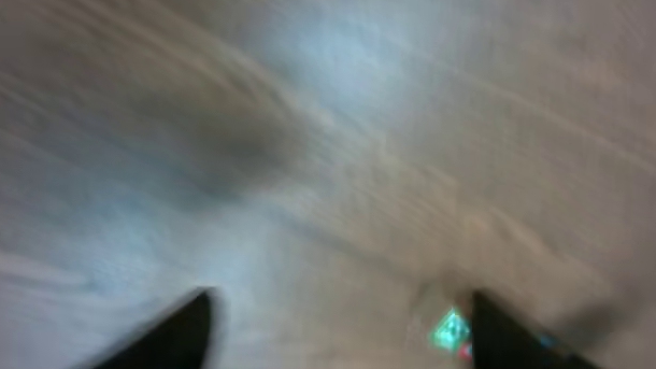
### Find the distance between the point at [522, 170] and the camera. [cm] Tell me briefly.
I'd estimate 24.8 cm.

### Depth comparison between the point at [238, 227] and the point at [282, 356]: which is farther? Tell me briefly.
It's the point at [282, 356].

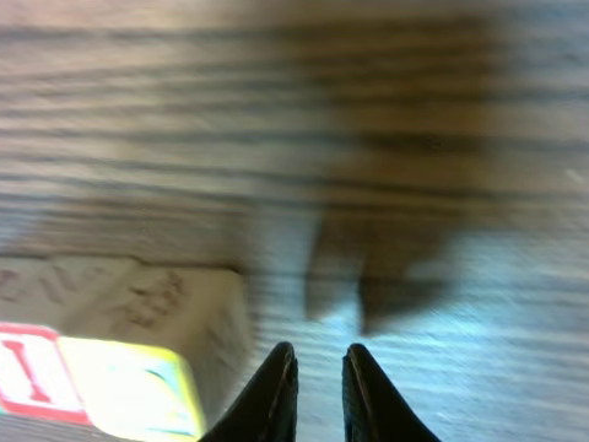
### Find the distance between the point at [37, 28] and the camera. [cm] Tell me briefly.
I'd estimate 9.3 cm.

